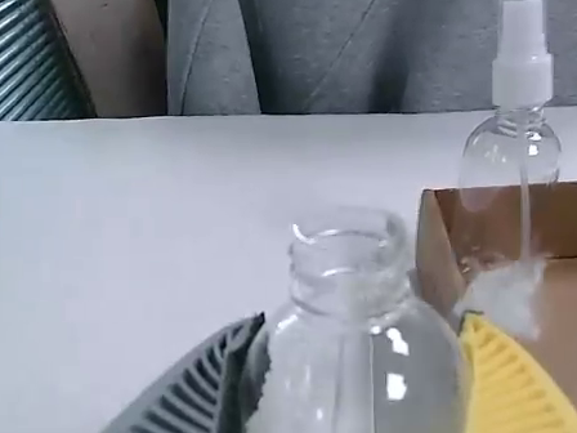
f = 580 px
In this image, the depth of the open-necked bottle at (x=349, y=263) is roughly 0.105 metres.
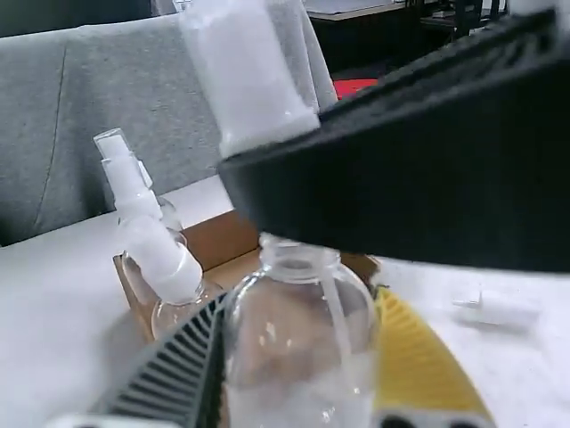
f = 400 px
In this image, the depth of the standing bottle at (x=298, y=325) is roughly 0.104 metres.
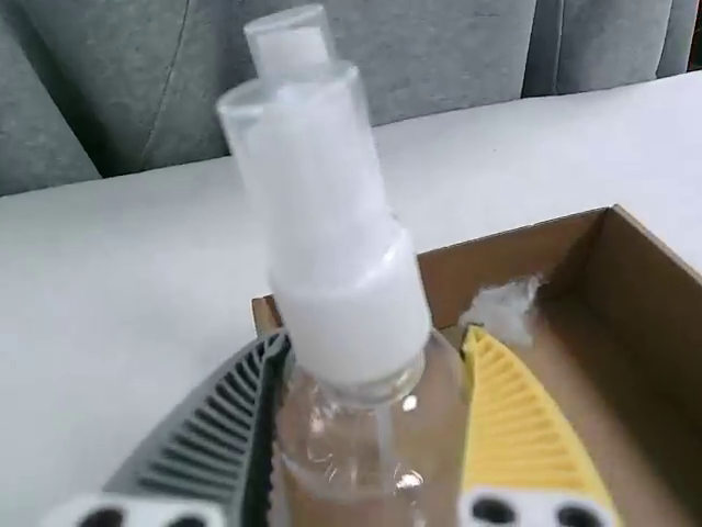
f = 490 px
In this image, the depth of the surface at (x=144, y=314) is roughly 0.241 metres.
